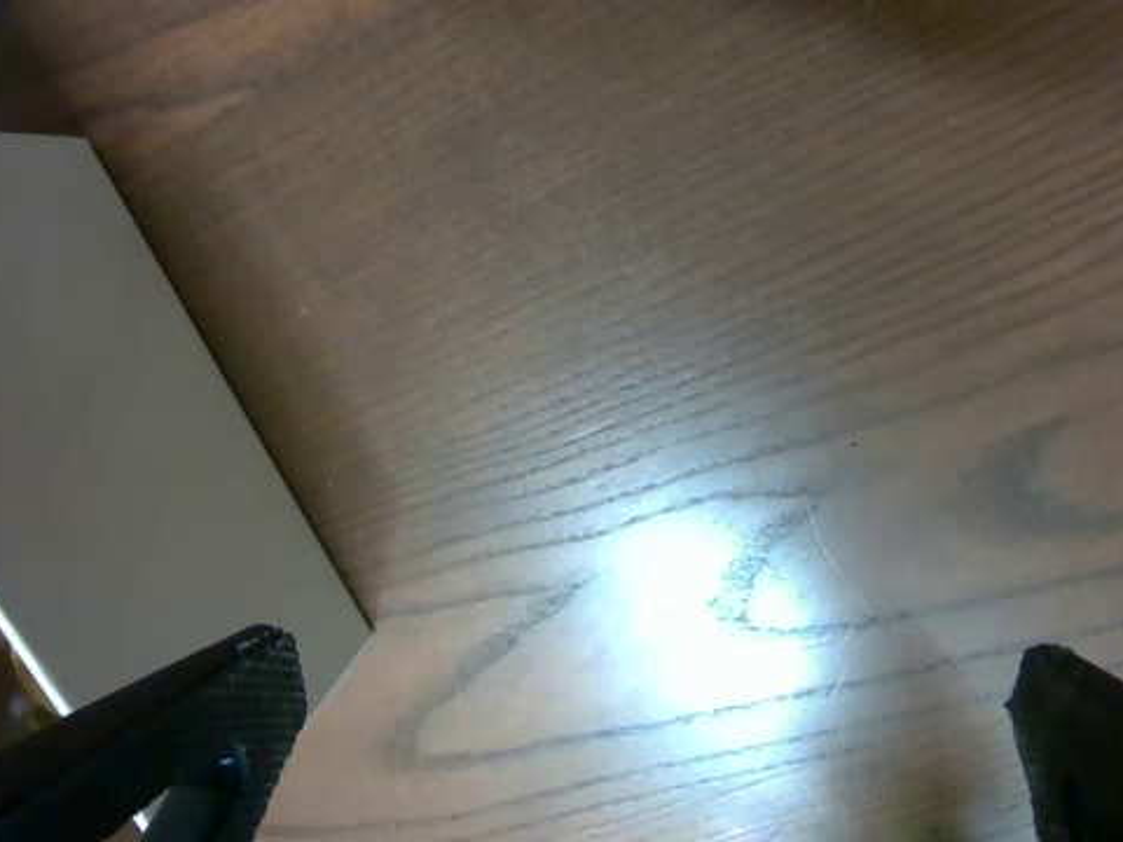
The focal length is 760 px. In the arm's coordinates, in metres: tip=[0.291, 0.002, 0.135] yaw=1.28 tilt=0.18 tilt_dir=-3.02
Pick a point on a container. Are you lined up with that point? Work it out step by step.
Container: at (108, 398)
Going straight down, the gripper lands at: (687, 404)
Error right in the image ≈ -0.153 m
Error up in the image ≈ 0.010 m
Image right, in the arm's axes = (cos(yaw), sin(yaw)) = (cos(1.28), sin(1.28)) = (0.287, 0.958)
Image up, in the arm's axes = (-sin(yaw), cos(yaw)) = (-0.958, 0.287)
Move = error right × image right + error up × image up = -0.153 × (0.287, 0.958) + 0.010 × (-0.958, 0.287) = (-0.053, -0.144) m
New position = tip + move = (0.291, 0.002) + (-0.053, -0.144) = (0.238, -0.142) m
Length of the move = √((-0.053)² + (-0.144)²) = 0.153 m
Lined up (within 0.02 m)? 0.153 ≥ 0.02, so no
